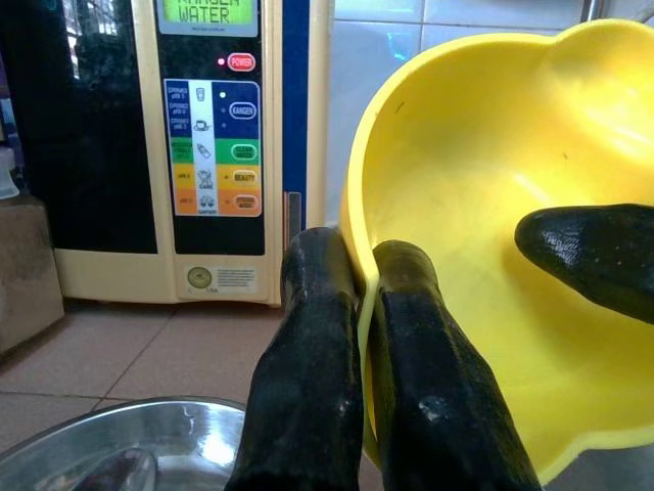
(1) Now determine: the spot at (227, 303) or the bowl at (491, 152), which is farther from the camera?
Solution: My answer is the spot at (227, 303).
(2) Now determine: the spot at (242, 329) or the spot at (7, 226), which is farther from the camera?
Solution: My answer is the spot at (242, 329).
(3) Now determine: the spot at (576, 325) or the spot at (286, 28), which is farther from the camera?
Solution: My answer is the spot at (286, 28).
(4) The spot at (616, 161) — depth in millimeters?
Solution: 148 millimeters, roughly.
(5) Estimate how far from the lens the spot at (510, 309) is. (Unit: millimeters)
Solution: 144 millimeters.
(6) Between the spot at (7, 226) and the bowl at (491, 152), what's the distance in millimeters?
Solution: approx 294 millimeters
